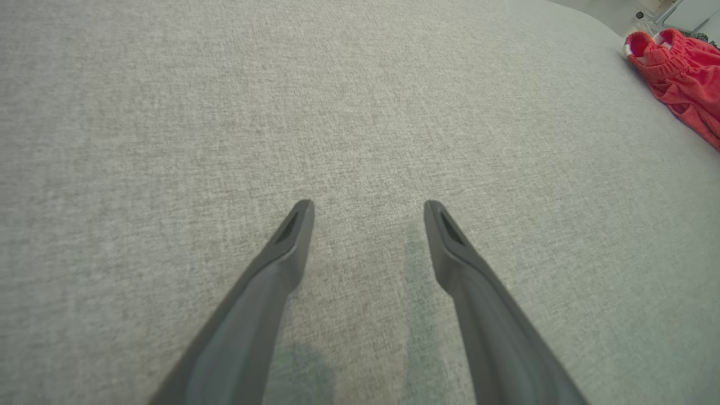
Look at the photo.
- Tell me the depth offset from the spot at pixel <67, 297> to the spot at pixel <264, 46>. Answer in cm. Roughly is fine.
- 6 cm
- I need the actual distance from the spot at pixel <227, 245> to the spot at pixel <67, 297>, not the on-screen one. Answer in cm. Roughly is fine.
- 4 cm
- Is the spot at pixel <70, 279> farther from the camera than the spot at pixel <525, 176>, or is it the other way around?
- The spot at pixel <525, 176>
- Find the distance between the spot at pixel <227, 245> and the camera. Answer in cm. Roughly is fine.
- 9 cm
- Work out how far the spot at pixel <646, 230> is from the camera's viewpoint. Answer in cm. Roughly is fine.
- 16 cm
- Compute the depth of the spot at pixel <653, 286> in camera coordinates. Answer in cm. Roughly is fine.
- 15 cm
